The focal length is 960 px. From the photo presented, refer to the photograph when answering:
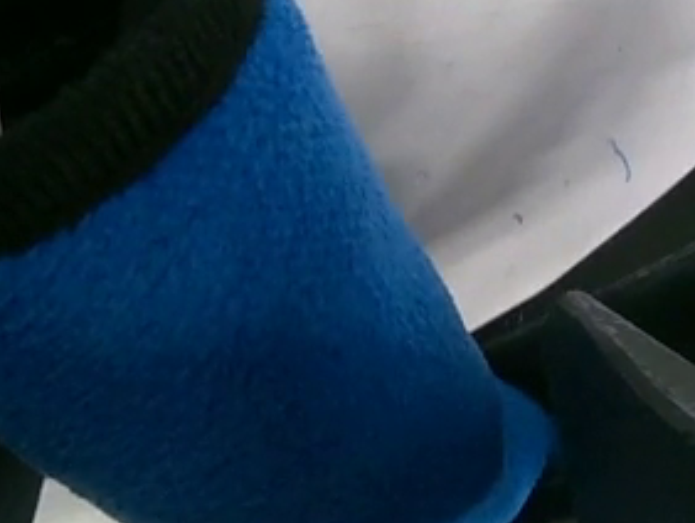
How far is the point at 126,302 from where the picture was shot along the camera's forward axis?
8.4 centimetres

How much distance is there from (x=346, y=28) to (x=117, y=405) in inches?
3.75

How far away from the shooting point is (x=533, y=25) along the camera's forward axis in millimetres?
205

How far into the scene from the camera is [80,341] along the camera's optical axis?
0.085m

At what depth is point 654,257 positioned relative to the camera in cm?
16.1

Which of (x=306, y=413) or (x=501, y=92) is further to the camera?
(x=501, y=92)

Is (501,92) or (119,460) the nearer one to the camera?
(119,460)

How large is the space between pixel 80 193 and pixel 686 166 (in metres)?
0.259

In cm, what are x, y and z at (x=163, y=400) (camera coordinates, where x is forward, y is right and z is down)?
(9.2, -1.7, 1.3)

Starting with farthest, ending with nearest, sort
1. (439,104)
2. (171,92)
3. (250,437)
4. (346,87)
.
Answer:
1. (439,104)
2. (346,87)
3. (250,437)
4. (171,92)

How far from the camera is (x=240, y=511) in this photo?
11.1cm

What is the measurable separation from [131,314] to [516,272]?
0.597ft

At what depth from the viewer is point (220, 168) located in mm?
83

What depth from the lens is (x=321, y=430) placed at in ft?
0.356

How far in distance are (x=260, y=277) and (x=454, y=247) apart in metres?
0.141

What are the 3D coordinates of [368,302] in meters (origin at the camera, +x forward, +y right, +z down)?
(0.104, 0.002, 0.004)

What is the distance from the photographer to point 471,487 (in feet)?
0.453

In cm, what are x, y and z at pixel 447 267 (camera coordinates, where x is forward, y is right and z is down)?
(22.9, 2.4, 0.1)

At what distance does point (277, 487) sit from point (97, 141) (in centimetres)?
5.0

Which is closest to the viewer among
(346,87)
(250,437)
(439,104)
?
(250,437)

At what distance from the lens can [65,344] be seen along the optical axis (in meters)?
0.085
